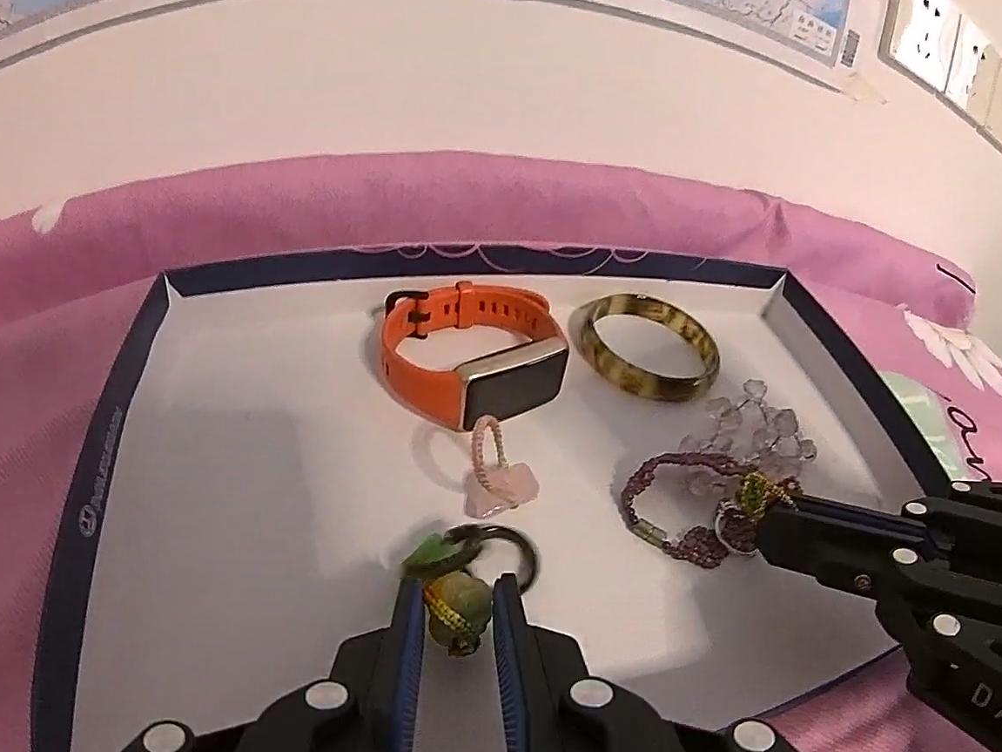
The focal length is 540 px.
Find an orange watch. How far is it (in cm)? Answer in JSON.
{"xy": [504, 383], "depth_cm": 16.7}
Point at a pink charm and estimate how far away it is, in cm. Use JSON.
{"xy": [500, 486], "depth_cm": 15.4}
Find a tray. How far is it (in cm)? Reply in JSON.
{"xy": [253, 490], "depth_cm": 15.5}
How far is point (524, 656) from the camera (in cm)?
8.9
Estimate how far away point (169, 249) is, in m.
0.23
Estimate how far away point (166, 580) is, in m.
0.13
